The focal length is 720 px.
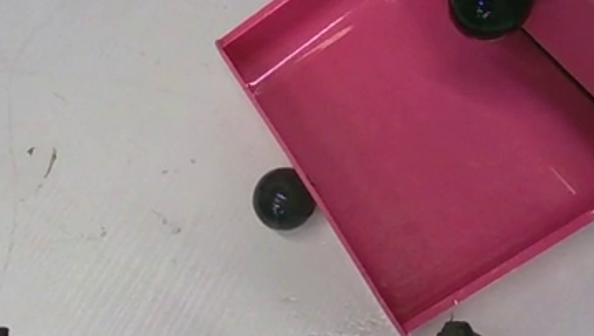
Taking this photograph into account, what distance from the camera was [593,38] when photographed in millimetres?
266

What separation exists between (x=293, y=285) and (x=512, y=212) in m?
0.11

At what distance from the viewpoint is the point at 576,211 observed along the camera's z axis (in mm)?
334

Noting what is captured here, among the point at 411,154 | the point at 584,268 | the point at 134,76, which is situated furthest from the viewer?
the point at 134,76

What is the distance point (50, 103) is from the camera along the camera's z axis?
0.42 m

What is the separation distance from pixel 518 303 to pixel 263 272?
0.402ft

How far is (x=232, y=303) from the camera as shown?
0.36 meters

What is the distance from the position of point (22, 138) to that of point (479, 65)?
257 mm

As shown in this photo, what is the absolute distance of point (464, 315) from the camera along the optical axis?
0.34 metres

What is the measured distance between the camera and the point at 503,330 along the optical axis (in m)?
0.33

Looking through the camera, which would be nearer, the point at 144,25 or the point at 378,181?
the point at 378,181

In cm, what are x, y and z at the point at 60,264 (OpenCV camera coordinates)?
(-13.2, 5.3, 38.3)

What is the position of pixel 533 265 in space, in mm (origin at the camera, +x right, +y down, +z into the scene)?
(110, 47, 342)

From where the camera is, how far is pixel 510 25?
0.918 feet

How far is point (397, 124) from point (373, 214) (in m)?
0.05

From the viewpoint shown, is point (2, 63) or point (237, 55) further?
point (2, 63)

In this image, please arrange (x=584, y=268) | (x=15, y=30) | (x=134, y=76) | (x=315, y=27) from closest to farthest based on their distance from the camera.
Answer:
(x=584, y=268) < (x=315, y=27) < (x=134, y=76) < (x=15, y=30)

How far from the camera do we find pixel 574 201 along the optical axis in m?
0.34

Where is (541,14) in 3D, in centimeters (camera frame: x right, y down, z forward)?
(9.0, -5.6, 28.3)

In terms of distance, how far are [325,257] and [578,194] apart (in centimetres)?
11.9

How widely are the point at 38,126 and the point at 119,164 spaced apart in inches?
2.38

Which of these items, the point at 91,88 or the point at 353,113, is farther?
the point at 91,88

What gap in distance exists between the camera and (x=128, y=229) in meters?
0.38
